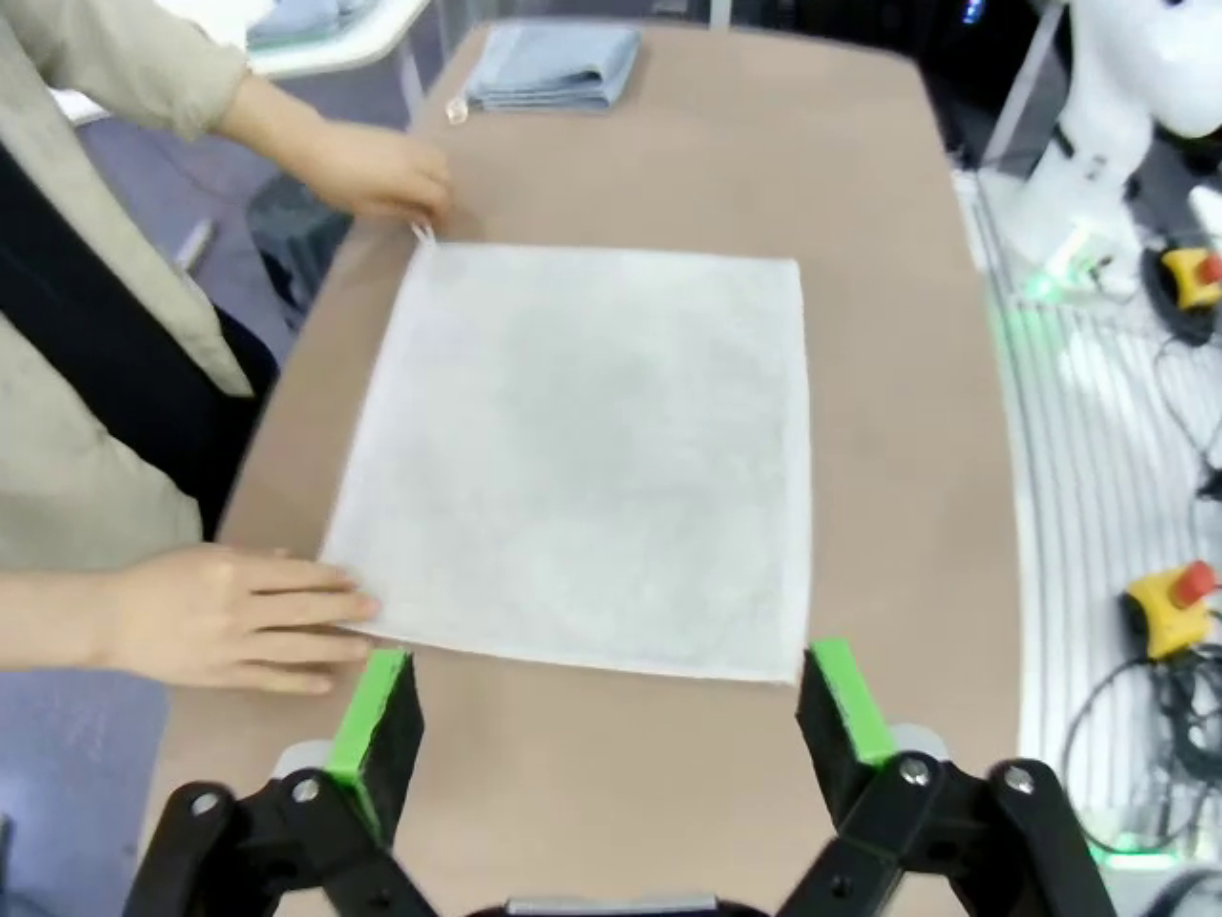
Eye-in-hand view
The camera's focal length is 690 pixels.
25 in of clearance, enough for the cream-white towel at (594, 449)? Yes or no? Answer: Yes.
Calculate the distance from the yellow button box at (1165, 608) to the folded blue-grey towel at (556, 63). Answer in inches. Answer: About 33.9 in.
